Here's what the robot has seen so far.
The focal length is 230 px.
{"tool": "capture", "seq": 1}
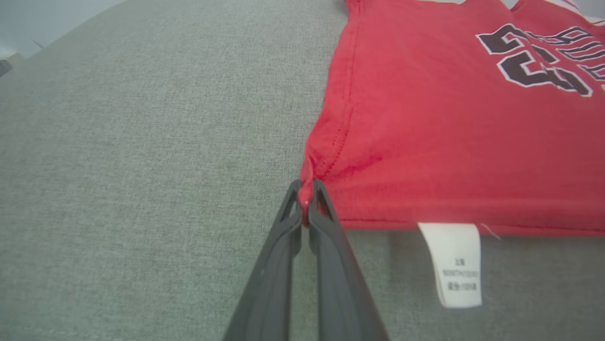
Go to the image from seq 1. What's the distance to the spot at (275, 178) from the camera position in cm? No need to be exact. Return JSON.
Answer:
{"result_cm": 13}
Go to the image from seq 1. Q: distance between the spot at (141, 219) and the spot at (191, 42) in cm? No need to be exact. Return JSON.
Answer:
{"result_cm": 17}
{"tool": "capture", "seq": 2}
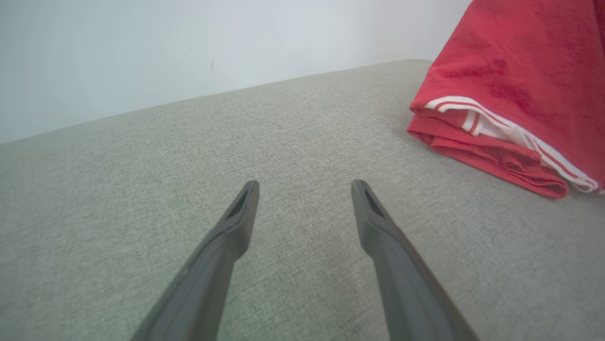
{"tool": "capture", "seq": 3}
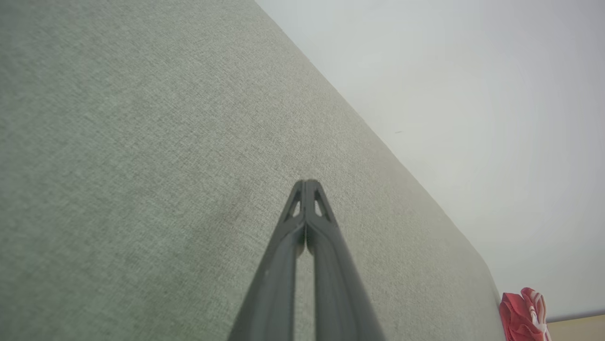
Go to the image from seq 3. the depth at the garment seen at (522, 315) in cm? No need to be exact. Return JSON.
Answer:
{"result_cm": 41}
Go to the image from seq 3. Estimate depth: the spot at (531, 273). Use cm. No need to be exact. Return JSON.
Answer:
{"result_cm": 84}
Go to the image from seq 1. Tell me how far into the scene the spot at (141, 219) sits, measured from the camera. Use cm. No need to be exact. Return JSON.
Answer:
{"result_cm": 12}
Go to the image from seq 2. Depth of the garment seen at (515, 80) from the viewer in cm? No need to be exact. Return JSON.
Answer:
{"result_cm": 17}
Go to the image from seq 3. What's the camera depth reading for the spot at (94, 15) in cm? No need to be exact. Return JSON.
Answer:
{"result_cm": 14}
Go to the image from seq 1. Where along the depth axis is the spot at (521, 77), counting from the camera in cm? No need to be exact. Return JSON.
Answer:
{"result_cm": 17}
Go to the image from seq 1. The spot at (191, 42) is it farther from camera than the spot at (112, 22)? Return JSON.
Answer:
{"result": false}
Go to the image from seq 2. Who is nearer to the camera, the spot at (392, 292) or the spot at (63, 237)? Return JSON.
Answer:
{"result": "spot at (392, 292)"}
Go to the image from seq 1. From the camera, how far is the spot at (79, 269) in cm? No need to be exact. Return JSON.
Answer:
{"result_cm": 11}
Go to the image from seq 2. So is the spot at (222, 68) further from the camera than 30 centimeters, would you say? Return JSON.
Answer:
{"result": true}
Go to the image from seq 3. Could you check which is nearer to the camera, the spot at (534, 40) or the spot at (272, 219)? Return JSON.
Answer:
{"result": "spot at (272, 219)"}
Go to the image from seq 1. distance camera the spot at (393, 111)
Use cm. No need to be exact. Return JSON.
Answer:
{"result_cm": 16}
